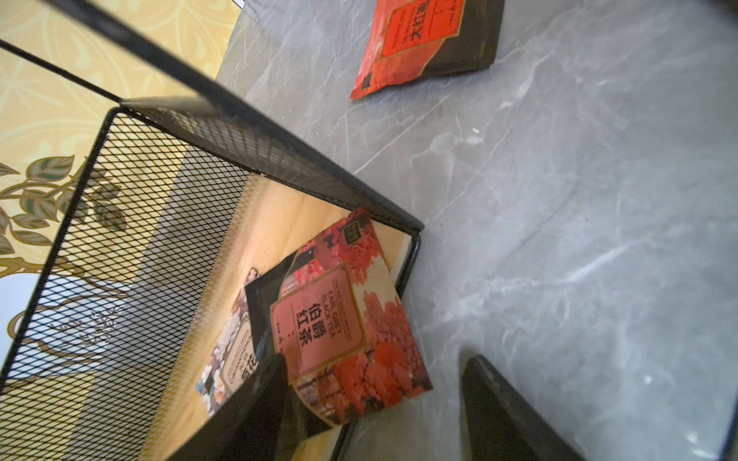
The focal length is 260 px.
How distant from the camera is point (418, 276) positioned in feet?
0.393

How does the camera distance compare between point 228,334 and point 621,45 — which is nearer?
point 621,45

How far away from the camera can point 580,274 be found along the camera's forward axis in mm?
87

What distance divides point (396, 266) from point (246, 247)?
11.8cm

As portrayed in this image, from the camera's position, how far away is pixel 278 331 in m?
0.123

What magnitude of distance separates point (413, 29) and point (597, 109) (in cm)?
10.7

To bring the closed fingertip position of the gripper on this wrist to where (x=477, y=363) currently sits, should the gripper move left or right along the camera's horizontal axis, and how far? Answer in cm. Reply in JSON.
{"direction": "right", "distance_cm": 3.6}

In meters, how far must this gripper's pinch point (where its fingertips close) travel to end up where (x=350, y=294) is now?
0.028

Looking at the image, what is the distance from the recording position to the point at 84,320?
33.8cm

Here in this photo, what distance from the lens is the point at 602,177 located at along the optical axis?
0.297ft

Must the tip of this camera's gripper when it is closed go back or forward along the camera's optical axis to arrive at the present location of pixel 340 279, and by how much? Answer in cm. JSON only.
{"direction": "forward", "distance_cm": 1.9}

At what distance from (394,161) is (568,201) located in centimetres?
8.2

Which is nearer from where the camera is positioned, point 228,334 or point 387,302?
point 387,302

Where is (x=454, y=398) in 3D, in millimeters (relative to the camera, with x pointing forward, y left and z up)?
(100, -32, -64)

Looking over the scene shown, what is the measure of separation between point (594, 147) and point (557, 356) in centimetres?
7.1

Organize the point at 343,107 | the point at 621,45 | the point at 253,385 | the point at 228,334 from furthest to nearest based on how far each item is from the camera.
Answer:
the point at 343,107
the point at 228,334
the point at 621,45
the point at 253,385

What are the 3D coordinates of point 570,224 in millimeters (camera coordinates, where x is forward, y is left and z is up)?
(93, -72, 0)

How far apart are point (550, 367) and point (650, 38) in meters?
0.115

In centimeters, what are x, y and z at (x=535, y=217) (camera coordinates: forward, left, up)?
(9.9, -6.3, 0.2)

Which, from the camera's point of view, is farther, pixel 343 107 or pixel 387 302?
pixel 343 107

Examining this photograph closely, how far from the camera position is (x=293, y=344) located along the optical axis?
11.4cm

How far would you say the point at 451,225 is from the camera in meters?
0.117

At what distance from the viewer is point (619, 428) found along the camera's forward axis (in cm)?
7.4

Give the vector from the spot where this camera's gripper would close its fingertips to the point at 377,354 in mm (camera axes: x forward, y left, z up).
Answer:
(5, -2, 3)

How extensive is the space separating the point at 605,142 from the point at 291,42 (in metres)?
0.264

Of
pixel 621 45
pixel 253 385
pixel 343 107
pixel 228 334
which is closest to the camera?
pixel 253 385

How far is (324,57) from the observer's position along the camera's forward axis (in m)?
0.211
